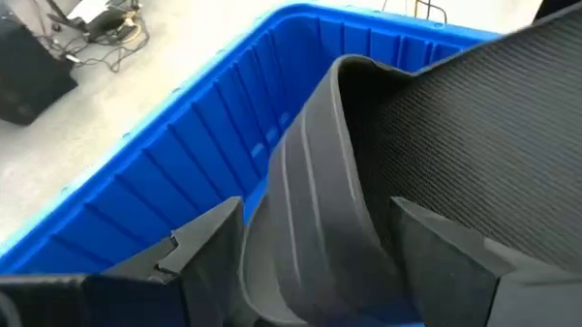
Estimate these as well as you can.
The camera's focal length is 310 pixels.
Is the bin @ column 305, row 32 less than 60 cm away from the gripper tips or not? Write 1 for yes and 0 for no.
1

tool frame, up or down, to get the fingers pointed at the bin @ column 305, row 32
up

